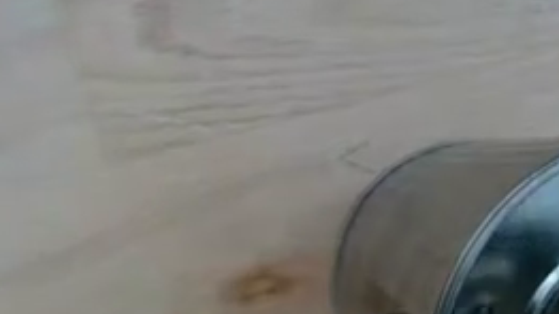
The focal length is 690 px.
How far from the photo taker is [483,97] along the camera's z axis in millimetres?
176

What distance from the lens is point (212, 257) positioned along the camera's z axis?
0.175m

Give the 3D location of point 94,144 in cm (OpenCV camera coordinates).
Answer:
(-4.4, -0.3, 17.3)

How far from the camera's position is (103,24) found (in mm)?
173

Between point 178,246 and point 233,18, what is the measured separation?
58 millimetres

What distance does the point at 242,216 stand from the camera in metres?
0.175

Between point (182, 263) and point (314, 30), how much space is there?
0.066 metres

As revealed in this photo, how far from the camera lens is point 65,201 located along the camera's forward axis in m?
0.173

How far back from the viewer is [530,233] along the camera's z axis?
113 mm

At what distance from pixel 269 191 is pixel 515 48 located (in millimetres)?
73

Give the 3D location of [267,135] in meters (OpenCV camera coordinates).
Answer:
(-0.002, -0.005, 0.175)

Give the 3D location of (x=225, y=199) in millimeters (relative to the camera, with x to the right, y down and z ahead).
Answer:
(-13, 11, 175)

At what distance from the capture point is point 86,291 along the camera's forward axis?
17.4 centimetres

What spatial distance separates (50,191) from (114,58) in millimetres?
35

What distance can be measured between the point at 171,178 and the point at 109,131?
1.8cm

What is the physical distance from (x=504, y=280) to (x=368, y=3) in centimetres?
8.8

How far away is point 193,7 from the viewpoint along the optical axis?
6.82 inches

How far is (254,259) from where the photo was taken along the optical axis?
0.175 m
